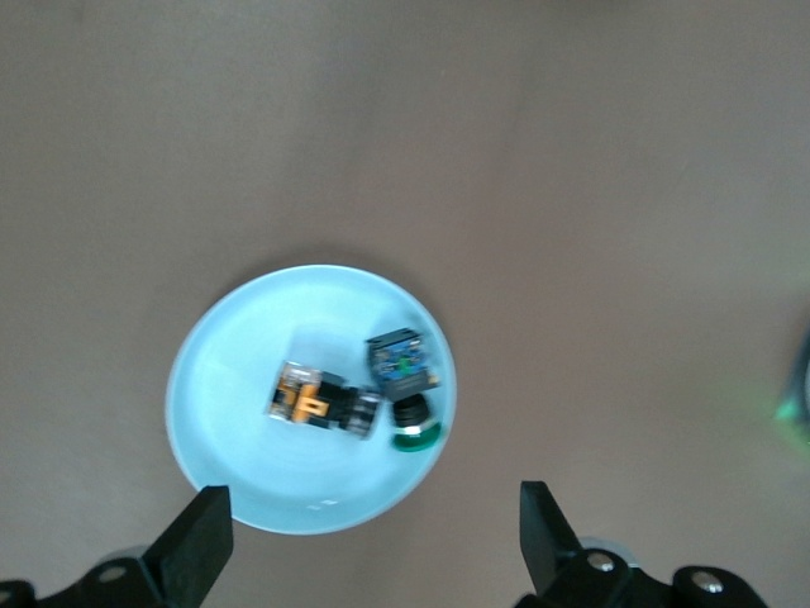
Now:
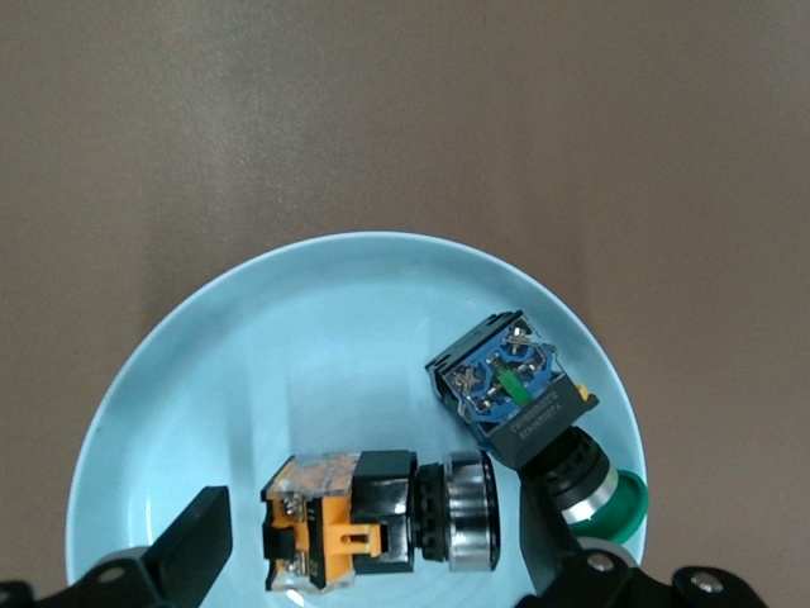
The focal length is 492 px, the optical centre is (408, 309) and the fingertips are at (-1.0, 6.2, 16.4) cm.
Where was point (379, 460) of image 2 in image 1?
[330, 376]
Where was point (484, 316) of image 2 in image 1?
[402, 326]
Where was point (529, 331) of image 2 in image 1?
[421, 343]
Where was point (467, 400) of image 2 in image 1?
[380, 365]
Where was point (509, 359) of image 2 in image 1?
[406, 353]
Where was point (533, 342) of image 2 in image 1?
[421, 349]
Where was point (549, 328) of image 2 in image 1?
[431, 345]
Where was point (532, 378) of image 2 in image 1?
[413, 365]
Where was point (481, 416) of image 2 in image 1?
[384, 373]
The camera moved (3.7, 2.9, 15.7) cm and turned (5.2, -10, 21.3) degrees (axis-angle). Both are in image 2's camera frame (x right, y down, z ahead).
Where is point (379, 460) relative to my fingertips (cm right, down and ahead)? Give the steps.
In image 1: (330, 376)
Lens distortion: small
Corrected for the turn = (330, 376) rotated by (-5.2, 10, -21.3) degrees = (452, 429)
Shift in x = 452 - 379 = 73 px
Pixels from centre = 452 - 408 = 44 px
Depth = (focal length * move right - pixels from centre * move ahead) / shift = (492 * 3.7 - 44 * 15.7) / 73 = (1820.4 - 690.8) / 73 = 1129.6 / 73 = 15.5 cm
Right of the camera = (x - centre x) * depth / focal length = (379 - 408) * 15.5 / 492 = -0.9 cm
Down from the camera = (y - centre y) * depth / focal length = (460 - 309) * 15.5 / 492 = 4.8 cm
Offset = (right, down, depth) - fingertips = (-0.9, 4.8, 15.5) - (-1.0, 6.2, 16.4) = (0.1, -1.4, -0.9) cm
Between the fingers? maybe
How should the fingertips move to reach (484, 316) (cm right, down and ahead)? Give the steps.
In image 1: (402, 326)
Lens distortion: small
Corrected for the turn = (402, 326) rotated by (-5.2, 10, -21.3) degrees = (502, 356)
Shift in y = 356 - 316 = 40 px
Pixels from centre = 356 - 309 = 47 px
Depth = (focal length * move down - pixels from centre * move ahead) / shift = (492 * 2.9 - 47 * 15.7) / 40 = (1426.8 - 737.9) / 40 = 688.9 / 40 = 17.2 cm
Right of the camera = (x - centre x) * depth / focal length = (484 - 408) * 17.2 / 492 = 2.7 cm
Down from the camera = (y - centre y) * depth / focal length = (316 - 309) * 17.2 / 492 = 0.2 cm
Offset = (right, down, depth) - fingertips = (2.7, 0.2, 17.2) - (-1.0, 6.2, 16.4) = (3.7, -6.0, 0.8) cm
Between the fingers? no
